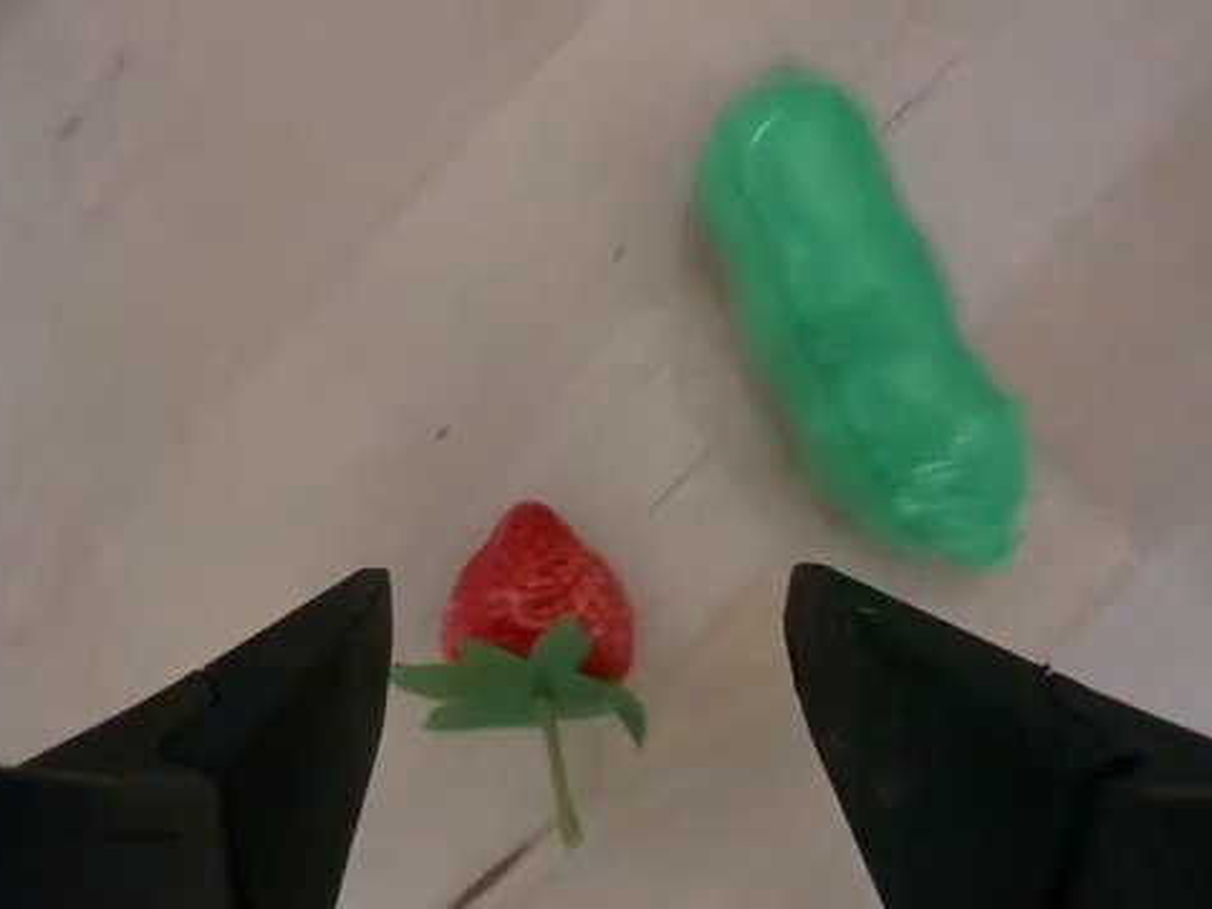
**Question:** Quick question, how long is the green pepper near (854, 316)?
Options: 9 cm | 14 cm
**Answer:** 9 cm

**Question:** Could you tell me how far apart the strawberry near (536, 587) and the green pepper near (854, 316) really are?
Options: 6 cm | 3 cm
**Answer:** 6 cm

